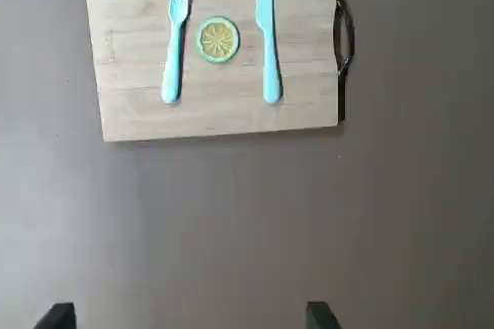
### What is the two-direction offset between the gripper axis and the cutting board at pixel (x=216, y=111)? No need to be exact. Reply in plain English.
Aligning the claw with the cutting board at pixel (x=216, y=111) in the gripper's frame takes 1 centimeter to the right and 9 centimeters up.

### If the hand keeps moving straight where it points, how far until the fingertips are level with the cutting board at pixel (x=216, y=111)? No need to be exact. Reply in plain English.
The approach depth from the fingertips to the cutting board at pixel (x=216, y=111) is about 41 centimeters.

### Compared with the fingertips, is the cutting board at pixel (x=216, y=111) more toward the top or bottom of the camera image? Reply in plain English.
The cutting board at pixel (x=216, y=111) is closer to the top edge than the fingertips.

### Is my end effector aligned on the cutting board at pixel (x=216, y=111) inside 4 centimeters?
Nope.

